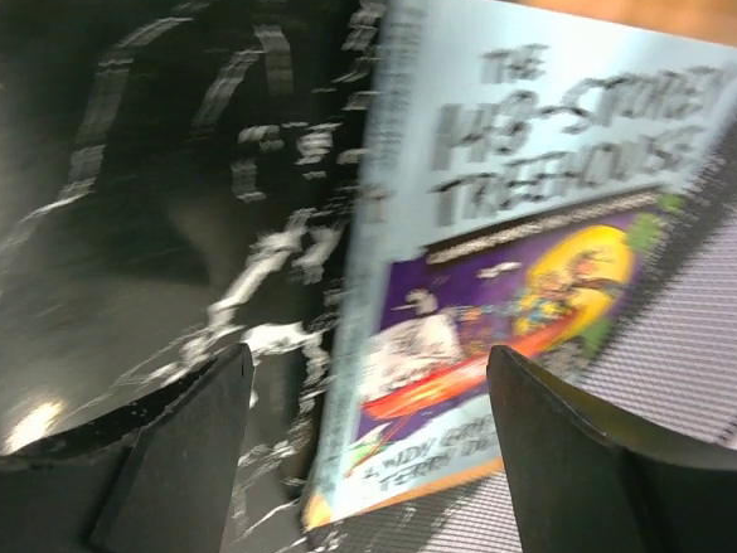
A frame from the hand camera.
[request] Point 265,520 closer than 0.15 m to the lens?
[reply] no
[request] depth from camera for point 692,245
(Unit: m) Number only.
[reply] 0.32
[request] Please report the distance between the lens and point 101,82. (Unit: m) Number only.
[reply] 0.12
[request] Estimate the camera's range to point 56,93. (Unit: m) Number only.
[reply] 0.11
